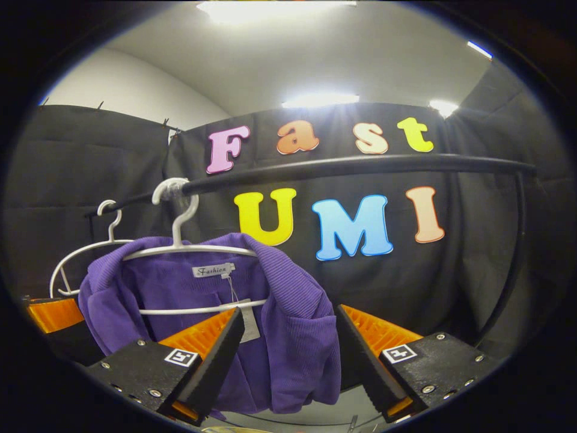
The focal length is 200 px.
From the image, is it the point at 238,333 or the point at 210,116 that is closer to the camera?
the point at 238,333

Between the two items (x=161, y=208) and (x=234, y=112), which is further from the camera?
(x=234, y=112)

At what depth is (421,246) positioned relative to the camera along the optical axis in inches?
33.12

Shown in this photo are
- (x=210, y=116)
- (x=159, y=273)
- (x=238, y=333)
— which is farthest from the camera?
(x=210, y=116)

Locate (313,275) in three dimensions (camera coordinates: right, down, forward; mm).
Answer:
(123, 330, 907)

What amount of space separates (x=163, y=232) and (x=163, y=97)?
6.295ft

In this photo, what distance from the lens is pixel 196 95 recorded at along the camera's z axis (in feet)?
7.387

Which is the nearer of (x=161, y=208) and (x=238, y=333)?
(x=238, y=333)

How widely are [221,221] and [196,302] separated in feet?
2.910

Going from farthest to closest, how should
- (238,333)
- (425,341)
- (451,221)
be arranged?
(451,221), (238,333), (425,341)

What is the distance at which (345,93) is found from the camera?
282.0 cm

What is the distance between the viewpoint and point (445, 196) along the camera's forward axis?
0.874 m

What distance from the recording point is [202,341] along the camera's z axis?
8.1cm

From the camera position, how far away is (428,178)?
0.926 metres

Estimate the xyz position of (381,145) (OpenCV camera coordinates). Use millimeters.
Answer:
(589, -513, 1049)

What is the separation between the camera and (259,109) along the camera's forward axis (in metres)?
3.400

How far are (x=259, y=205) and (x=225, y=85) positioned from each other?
2861mm

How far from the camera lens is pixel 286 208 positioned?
40.96 inches

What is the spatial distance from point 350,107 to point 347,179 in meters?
0.661

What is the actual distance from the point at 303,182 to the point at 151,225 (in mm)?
998

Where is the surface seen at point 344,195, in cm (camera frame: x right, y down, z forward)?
(29.7, -12.6, 100.0)

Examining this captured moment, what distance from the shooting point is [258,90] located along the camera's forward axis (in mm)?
2708

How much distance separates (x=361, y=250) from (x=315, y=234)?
254mm
